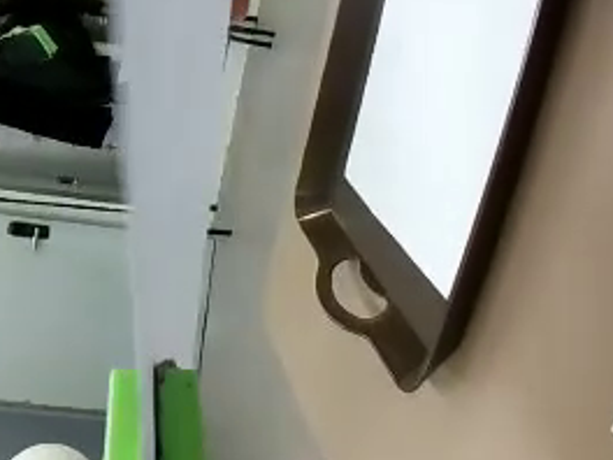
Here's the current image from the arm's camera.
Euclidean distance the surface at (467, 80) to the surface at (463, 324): 152 mm
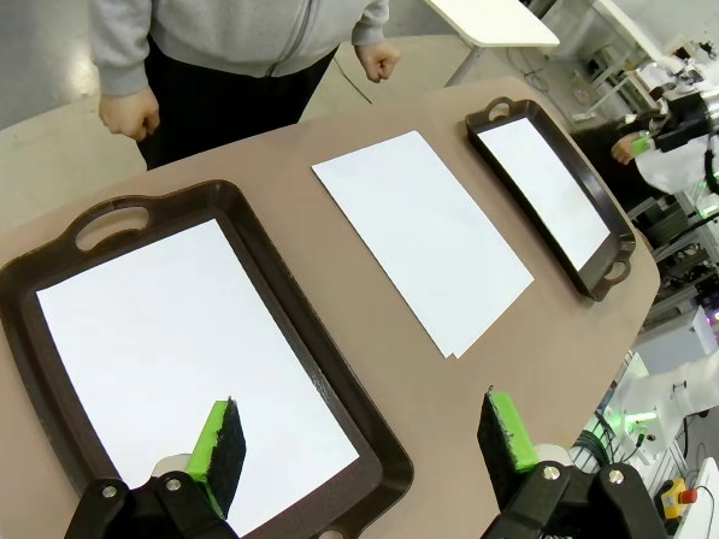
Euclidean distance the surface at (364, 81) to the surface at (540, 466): 2267 mm
